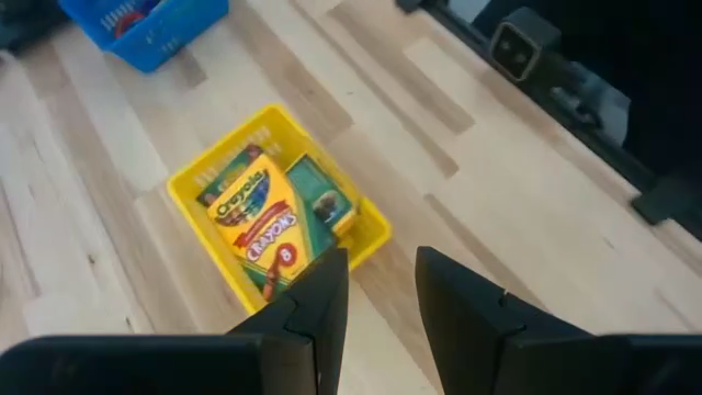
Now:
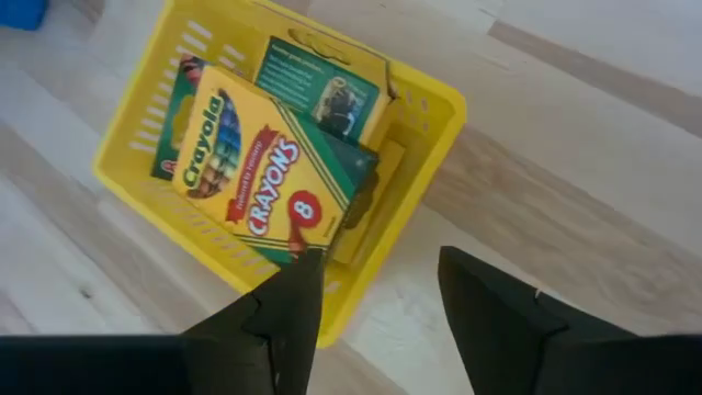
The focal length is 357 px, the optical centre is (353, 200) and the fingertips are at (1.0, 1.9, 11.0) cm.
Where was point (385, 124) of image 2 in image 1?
[348, 225]
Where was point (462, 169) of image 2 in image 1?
[383, 266]
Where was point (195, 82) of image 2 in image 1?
[251, 159]
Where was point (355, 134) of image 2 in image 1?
[331, 224]
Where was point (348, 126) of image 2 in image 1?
[328, 218]
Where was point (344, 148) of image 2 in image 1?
[322, 229]
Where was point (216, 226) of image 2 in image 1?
[225, 245]
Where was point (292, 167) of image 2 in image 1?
[289, 228]
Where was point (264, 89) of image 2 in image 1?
[290, 179]
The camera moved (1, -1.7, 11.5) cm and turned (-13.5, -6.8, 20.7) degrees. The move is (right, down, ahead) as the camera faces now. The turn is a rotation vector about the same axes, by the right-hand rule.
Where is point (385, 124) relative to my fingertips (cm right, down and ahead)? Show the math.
Match in image 1: (348, 225)
Lens distortion: small
Without the rotation = (348, 225) rotated by (13.5, 6.8, -20.7) degrees = (384, 134)
Parallax in y = 134 - 124 = 10 px
Pixels from centre = 134 - 200 = -66 px
Depth = (focal length * move down - pixels from centre * move ahead) / parallax = (357 * (-1.7) - (-66) * 11.5) / 10 = (-606.9 - (-759)) / 10 = 152.1 / 10 = 15.2 cm
Right of the camera = (x - centre x) * depth / focal length = (385 - 353) * 15.2 / 357 = 1.4 cm
Down from the camera = (y - centre y) * depth / focal length = (124 - 200) * 15.2 / 357 = -3.2 cm
Offset = (right, down, depth) - fingertips = (1.4, -3.2, 15.2) - (1.0, 1.9, 11.0) = (0.4, -5.1, 4.2) cm
Between the fingers? no
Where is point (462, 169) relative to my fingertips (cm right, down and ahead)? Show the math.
Match in image 1: (383, 266)
Lens distortion: small
Without the rotation = (383, 266) rotated by (13.5, 6.8, -20.7) degrees = (432, 161)
Parallax in x = 432 - 462 = -30 px
Pixels from centre = 432 - 353 = 79 px
Depth = (focal length * move right - pixels from centre * move ahead) / parallax = (357 * 1 - 79 * 11.5) / (-30) = (357 - 908.5) / (-30) = -551.5 / (-30) = 18.4 cm
Right of the camera = (x - centre x) * depth / focal length = (462 - 353) * 18.4 / 357 = 5.6 cm
Down from the camera = (y - centre y) * depth / focal length = (169 - 200) * 18.4 / 357 = -1.6 cm
Offset = (right, down, depth) - fingertips = (5.6, -1.6, 18.4) - (1.0, 1.9, 11.0) = (4.6, -3.5, 7.4) cm
Between the fingers? no
